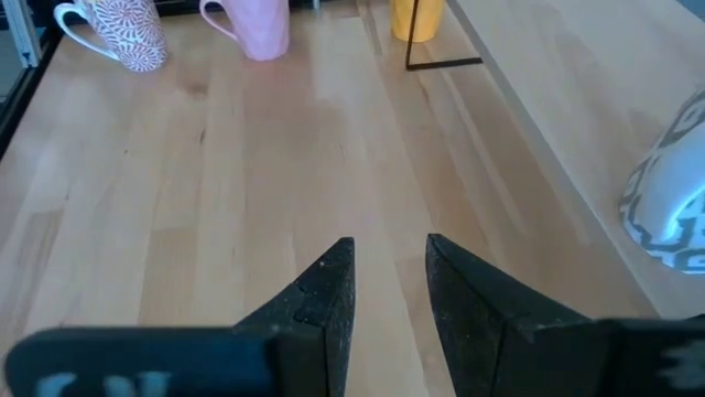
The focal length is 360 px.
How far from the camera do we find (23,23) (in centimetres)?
50.0

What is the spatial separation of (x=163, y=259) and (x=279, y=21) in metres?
0.335

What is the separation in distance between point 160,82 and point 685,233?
56.1 cm

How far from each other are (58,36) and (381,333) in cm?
65.5

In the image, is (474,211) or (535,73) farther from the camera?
(474,211)

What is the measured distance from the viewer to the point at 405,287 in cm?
32.9

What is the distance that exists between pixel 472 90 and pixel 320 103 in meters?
0.204

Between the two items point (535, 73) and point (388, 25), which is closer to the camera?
point (535, 73)

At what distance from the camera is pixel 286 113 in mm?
457

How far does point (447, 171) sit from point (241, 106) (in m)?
0.272

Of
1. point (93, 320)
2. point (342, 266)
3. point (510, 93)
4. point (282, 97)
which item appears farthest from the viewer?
point (282, 97)

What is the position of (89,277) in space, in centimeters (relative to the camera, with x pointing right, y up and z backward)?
(-24.7, -7.3, -33.5)

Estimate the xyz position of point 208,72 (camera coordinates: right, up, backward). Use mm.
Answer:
(-202, 179, -504)

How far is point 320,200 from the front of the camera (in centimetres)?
38.3

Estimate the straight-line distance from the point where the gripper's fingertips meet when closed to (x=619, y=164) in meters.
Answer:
0.193

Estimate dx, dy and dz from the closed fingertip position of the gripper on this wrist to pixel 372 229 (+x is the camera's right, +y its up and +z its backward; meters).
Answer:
(0.010, -0.012, -0.253)

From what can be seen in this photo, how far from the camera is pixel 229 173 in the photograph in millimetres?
403

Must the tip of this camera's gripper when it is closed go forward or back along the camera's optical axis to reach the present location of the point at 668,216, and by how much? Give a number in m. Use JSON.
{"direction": "forward", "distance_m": 0.051}

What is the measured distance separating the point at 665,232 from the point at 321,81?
417 millimetres

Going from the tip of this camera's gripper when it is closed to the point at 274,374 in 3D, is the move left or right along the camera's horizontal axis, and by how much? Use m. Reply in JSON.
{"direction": "left", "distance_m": 0.019}

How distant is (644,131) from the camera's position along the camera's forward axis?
0.768ft

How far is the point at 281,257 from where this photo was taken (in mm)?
346

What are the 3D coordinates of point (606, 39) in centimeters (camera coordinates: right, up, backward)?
(21.0, 13.2, -29.3)

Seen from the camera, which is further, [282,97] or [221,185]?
[282,97]

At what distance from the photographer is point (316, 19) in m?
0.579

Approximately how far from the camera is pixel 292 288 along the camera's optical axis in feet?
0.244

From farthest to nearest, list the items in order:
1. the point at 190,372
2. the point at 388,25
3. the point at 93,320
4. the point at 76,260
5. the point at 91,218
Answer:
1. the point at 388,25
2. the point at 91,218
3. the point at 76,260
4. the point at 93,320
5. the point at 190,372
